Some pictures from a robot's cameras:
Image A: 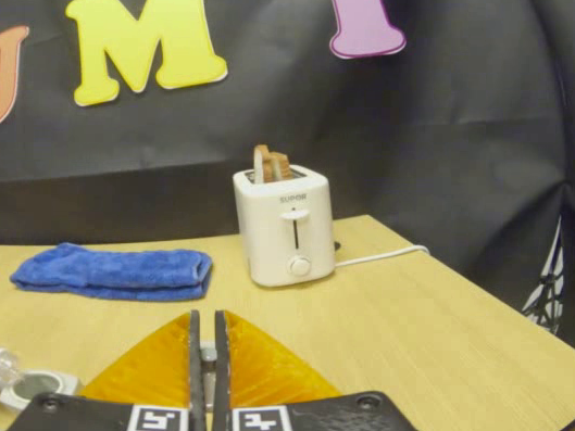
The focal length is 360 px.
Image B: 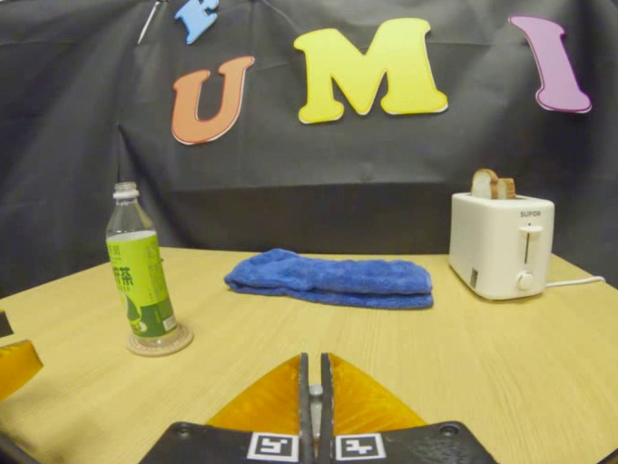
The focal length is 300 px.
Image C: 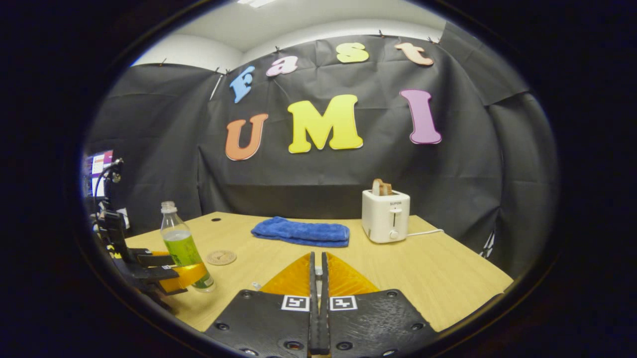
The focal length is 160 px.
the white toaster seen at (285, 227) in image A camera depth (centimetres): 45.5
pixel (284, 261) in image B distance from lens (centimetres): 52.5
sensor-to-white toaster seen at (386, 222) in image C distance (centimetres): 41.3
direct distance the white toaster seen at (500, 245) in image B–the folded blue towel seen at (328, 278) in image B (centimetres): 25.3
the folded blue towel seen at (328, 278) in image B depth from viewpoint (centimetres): 42.6
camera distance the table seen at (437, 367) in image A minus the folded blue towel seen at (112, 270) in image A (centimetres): -20.1
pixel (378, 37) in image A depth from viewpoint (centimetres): 56.7
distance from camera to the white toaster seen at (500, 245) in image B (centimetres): 33.0
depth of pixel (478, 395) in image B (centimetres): 17.7
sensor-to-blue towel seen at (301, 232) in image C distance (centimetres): 47.8
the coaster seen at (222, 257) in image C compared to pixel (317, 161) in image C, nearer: coaster seen at (222, 257) in image C
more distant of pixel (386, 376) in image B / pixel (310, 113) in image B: pixel (310, 113) in image B
